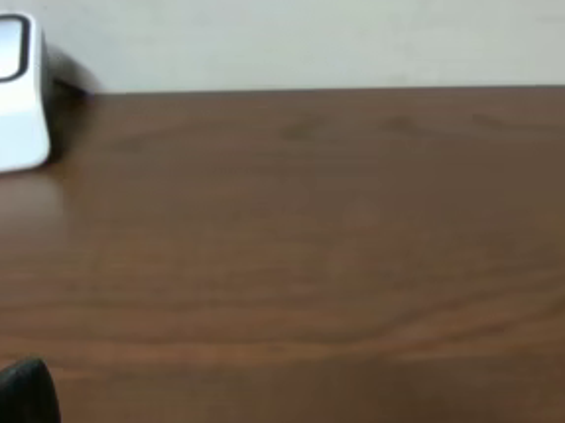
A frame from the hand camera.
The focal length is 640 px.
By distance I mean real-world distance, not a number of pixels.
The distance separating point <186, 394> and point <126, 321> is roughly 6.5cm.
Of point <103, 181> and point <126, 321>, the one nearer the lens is point <126, 321>.
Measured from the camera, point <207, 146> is 52.4cm away.
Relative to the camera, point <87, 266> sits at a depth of 40.0cm.
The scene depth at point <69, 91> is 62.6cm.
